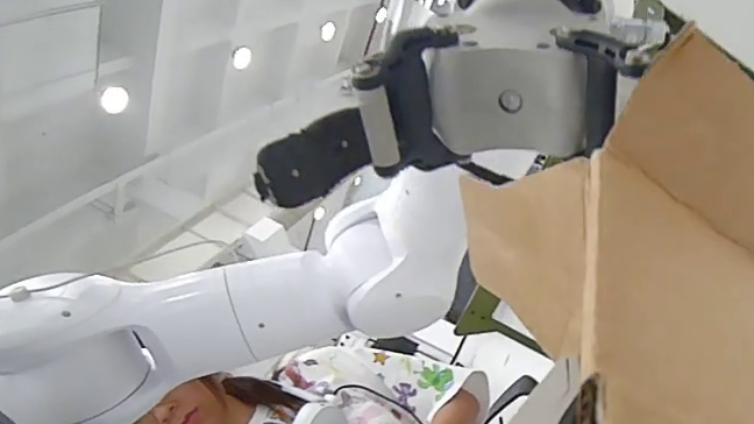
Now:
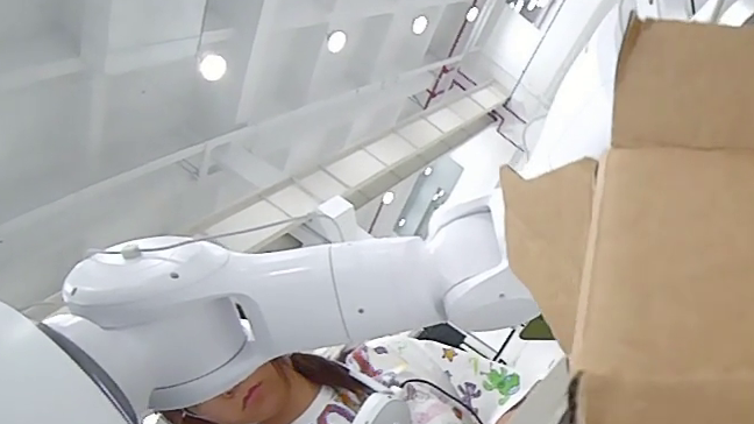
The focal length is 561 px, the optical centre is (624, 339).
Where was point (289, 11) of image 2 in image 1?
[187, 31]
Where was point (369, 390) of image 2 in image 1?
[302, 402]
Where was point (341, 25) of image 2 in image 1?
[245, 40]
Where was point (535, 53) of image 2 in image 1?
hidden
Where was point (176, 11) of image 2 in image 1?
[67, 45]
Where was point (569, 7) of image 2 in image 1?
out of view
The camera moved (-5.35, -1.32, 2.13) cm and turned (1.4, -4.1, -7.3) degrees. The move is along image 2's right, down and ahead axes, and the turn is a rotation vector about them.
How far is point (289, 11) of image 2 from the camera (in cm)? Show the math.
Match in image 1: (187, 31)
Lens distortion: too large to triangulate
Estimated depth ≈ 433.4 cm
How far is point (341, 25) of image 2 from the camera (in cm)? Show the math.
Match in image 1: (245, 40)
Lens distortion: too large to triangulate
Estimated depth ≈ 482.1 cm
